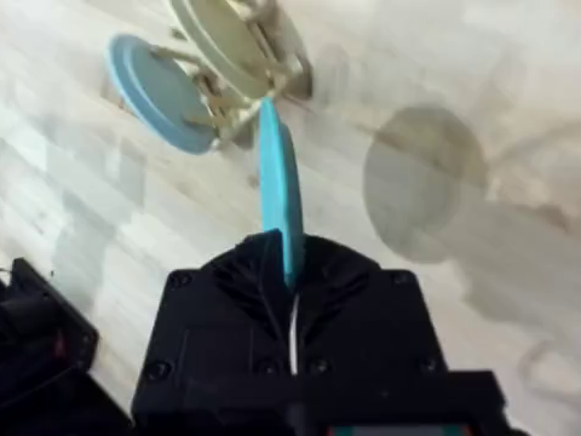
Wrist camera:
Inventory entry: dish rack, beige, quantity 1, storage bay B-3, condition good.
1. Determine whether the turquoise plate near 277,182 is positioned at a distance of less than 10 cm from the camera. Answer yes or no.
no
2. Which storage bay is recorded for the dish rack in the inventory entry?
Bay B-3
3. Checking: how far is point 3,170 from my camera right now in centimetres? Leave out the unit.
66.1
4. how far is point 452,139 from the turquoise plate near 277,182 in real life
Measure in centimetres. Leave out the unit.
19.1
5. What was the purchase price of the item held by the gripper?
The purchase price cannot be determined from the photograph.
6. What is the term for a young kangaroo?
A joey
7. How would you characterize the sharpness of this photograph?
The photograph is somewhat blurry and lacks fine detail.
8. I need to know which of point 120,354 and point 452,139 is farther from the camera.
point 120,354
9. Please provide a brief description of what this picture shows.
A black gripper holds a thin blue object above a light wooden surface, near a pale rack in which round, plate-like items are standing.
